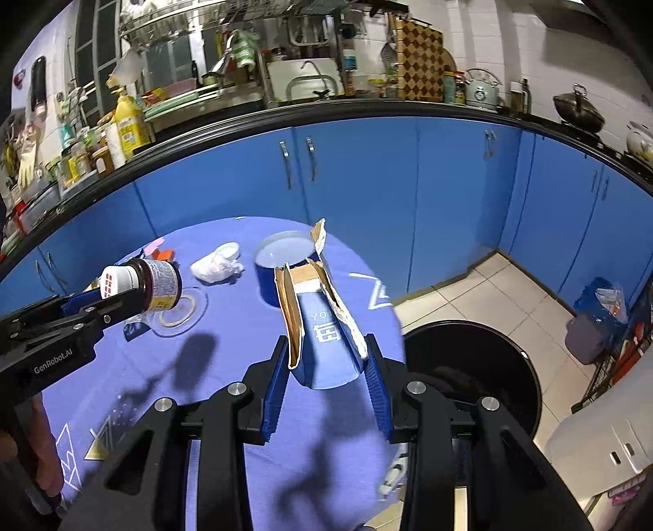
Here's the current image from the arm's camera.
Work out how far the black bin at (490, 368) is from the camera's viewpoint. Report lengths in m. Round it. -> Approximately 0.30 m.
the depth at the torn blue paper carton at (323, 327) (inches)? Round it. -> Approximately 5 in.
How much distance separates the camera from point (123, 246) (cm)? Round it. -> Approximately 45 cm.
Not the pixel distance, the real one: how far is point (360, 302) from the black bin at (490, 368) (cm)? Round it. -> Approximately 24 cm.
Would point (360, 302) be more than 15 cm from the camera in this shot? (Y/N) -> Y.
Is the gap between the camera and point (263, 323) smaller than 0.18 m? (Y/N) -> N.
